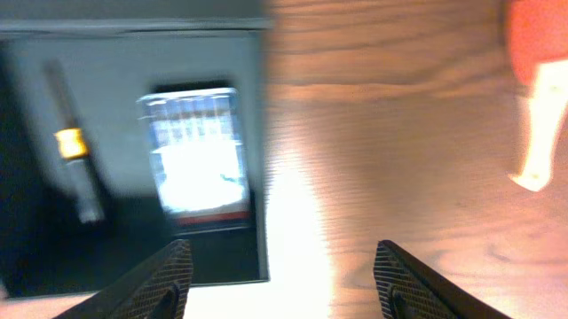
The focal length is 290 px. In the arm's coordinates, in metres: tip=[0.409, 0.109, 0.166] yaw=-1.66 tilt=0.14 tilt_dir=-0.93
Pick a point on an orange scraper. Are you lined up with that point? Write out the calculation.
Orange scraper: at (537, 30)
Where the gripper would land: (261, 133)
Offset right in the image ≈ 0.230 m
Offset up in the image ≈ 0.087 m
Image right, in the arm's axes = (cos(yaw), sin(yaw)) = (cos(-1.66), sin(-1.66)) = (-0.089, -0.996)
Image up, in the arm's axes = (-sin(yaw), cos(yaw)) = (0.996, -0.089)
Move = offset right × image right + offset up × image up = 0.230 × (-0.089, -0.996) + 0.087 × (0.996, -0.089) = (0.066, -0.237) m
New position = tip + move = (0.409, 0.109) + (0.066, -0.237) = (0.475, -0.128) m
Distance to move = √(0.066² + (-0.237)²) = 0.246 m
Lined up (within 0.02 m)? 0.246 ≥ 0.02, so no
